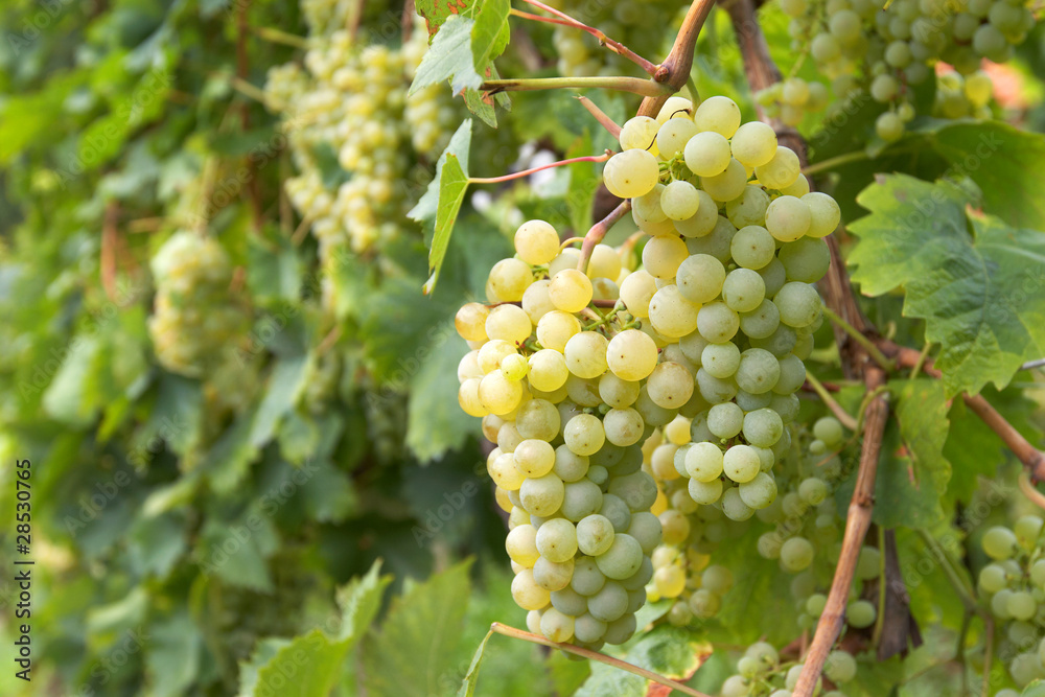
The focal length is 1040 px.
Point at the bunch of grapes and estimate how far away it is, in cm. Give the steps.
Location: (648, 365)
Edge pixels: (543, 632), (736, 106)
Span in pixels = sqrt((736 - 543)**2 + (632 - 106)**2) = 560 px
True span ~ 17.4 cm
Depth = focal length * true span / span in pixels = 1040 * 17.4 / 560 = 32.3 cm
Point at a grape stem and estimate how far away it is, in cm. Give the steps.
Location: (577, 84)
Edge pixels: (483, 84), (669, 90)
Span in pixels = sqrt((669 - 483)**2 + (90 - 84)**2) = 186 px
True span ~ 5.8 cm
Depth = focal length * true span / span in pixels = 1040 * 5.8 / 186 = 32.4 cm
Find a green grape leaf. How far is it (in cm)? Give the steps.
Location: (444, 199)
Edge pixels: (425, 291), (467, 119)
Span in pixels = sqrt((467 - 425)**2 + (291 - 119)**2) = 177 px
True span ~ 6.0 cm
Depth = focal length * true span / span in pixels = 1040 * 6.0 / 177 = 35.3 cm
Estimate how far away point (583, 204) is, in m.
0.52
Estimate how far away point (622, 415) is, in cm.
32.3
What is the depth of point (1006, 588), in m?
0.42
